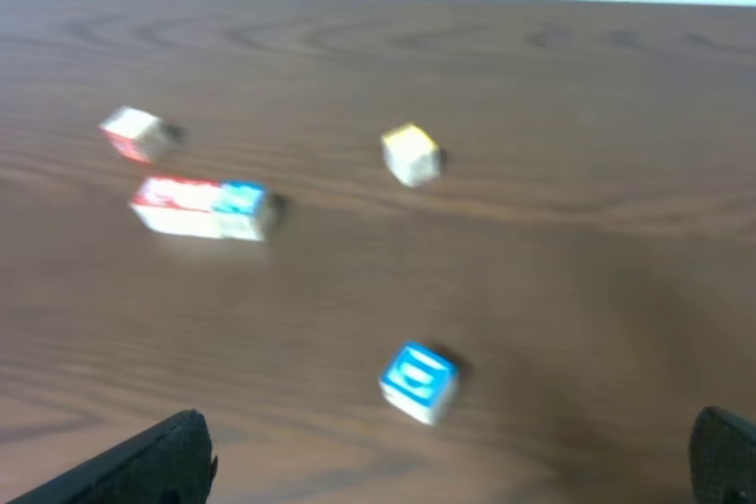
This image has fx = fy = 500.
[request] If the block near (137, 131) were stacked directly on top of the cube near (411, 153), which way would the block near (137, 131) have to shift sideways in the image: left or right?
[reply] right
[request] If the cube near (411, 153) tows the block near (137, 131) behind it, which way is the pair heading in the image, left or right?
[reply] right
